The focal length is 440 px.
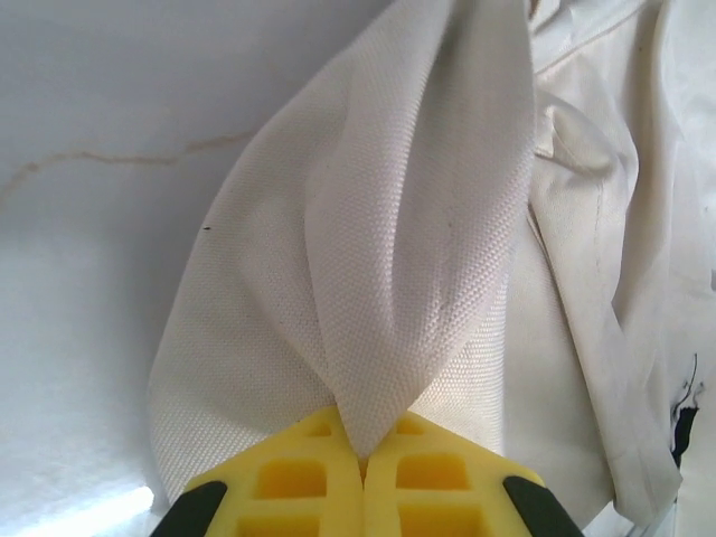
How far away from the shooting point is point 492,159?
96 millimetres

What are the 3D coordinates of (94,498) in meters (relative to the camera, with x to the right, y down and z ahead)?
(-0.083, 0.073, 0.136)

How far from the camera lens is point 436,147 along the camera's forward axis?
0.10 metres

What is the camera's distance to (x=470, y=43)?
0.11m

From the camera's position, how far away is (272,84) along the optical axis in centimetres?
16.0

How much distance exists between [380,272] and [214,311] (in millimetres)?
61

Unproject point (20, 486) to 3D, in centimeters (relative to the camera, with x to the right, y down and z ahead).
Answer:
(-9.6, 6.2, 12.3)

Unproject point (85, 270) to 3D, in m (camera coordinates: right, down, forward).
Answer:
(-0.080, 0.001, 0.128)

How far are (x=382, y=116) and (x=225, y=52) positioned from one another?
0.08 meters

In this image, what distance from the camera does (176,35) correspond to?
0.449ft

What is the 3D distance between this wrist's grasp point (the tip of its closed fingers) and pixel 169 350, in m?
0.07

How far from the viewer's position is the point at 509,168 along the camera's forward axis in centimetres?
9.4

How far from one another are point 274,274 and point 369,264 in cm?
3.6

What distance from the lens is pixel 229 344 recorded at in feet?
0.40

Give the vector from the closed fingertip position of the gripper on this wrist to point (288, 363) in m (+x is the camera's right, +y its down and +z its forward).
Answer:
(-0.020, -0.009, 0.021)

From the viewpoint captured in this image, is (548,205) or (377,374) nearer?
(377,374)

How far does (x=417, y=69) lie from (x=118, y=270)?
4.09 inches

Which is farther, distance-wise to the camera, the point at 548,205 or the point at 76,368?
the point at 548,205

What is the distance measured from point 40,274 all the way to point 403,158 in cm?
10.5

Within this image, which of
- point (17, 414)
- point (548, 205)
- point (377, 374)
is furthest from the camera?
point (548, 205)

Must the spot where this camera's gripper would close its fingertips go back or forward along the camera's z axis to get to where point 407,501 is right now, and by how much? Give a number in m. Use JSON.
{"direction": "back", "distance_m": 0.035}

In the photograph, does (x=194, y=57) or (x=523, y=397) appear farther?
(x=523, y=397)

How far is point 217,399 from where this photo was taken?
11.8 centimetres

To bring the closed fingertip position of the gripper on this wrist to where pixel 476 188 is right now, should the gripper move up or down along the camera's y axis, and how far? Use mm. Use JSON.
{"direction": "up", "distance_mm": 51}

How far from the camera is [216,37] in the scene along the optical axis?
14.5cm

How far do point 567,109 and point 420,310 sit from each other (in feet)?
0.64

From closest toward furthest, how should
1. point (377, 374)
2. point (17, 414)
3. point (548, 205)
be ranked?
point (377, 374) < point (17, 414) < point (548, 205)
